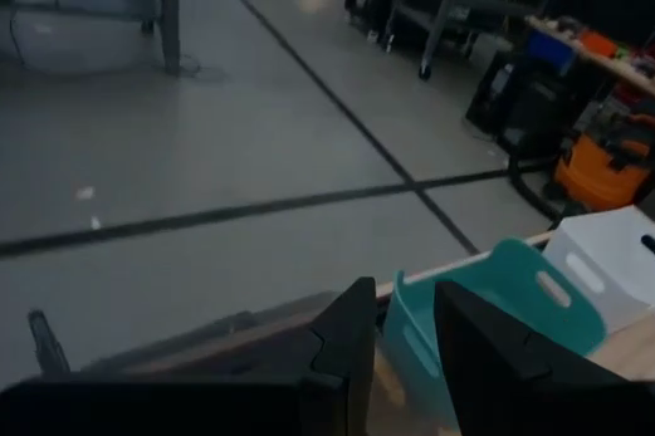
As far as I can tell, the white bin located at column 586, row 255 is 48.2 centimeters from the camera.
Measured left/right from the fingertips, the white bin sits 24.0 centimeters to the right.
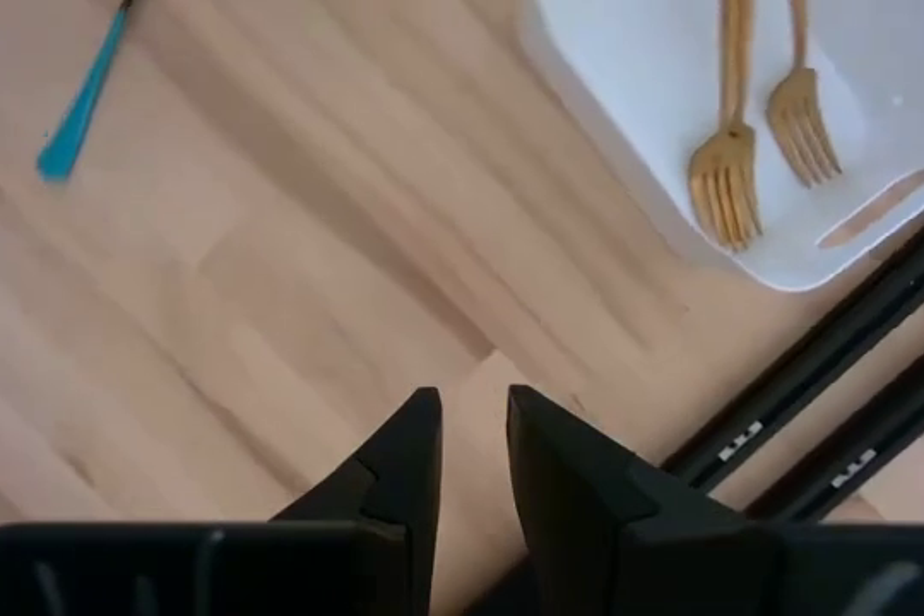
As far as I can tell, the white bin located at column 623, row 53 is 29.2 centimeters from the camera.
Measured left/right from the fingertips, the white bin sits 9.3 centimeters to the right.
